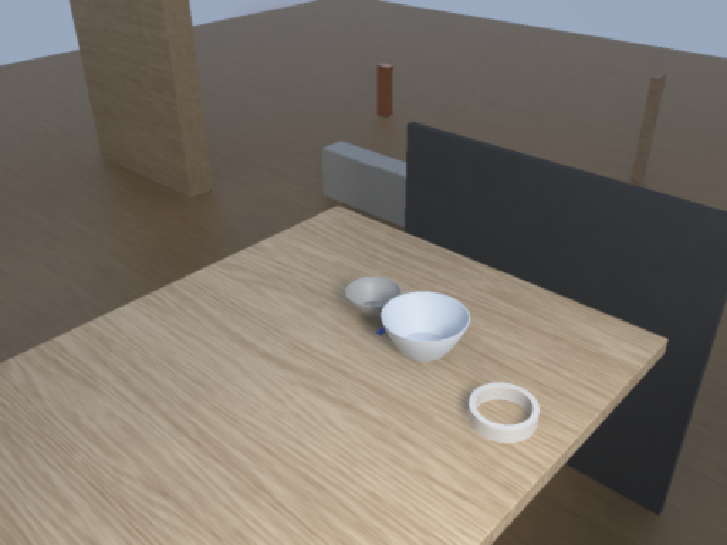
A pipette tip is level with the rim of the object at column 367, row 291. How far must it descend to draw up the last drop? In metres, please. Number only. 0.034
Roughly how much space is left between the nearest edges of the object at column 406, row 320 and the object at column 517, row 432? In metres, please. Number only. 0.079
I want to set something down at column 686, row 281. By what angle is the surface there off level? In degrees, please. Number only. 90
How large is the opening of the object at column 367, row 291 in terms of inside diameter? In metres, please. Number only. 0.089
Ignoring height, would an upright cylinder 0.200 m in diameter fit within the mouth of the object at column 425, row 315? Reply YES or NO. NO
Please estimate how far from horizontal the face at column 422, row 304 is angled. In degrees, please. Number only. 66
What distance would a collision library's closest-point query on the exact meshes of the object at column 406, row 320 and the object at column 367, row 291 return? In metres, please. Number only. 0.022
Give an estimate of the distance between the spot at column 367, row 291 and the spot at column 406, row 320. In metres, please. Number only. 0.112
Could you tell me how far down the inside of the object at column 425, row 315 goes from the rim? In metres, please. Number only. 0.056
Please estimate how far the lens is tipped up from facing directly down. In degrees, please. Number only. 59
